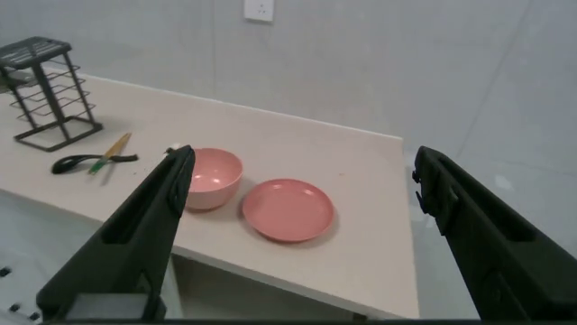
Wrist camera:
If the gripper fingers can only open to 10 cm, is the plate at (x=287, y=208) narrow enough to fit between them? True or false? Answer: false
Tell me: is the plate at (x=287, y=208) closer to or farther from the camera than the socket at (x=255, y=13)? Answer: closer
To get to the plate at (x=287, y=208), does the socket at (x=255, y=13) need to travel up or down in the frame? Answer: down
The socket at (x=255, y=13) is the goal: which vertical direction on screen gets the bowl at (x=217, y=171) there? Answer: up
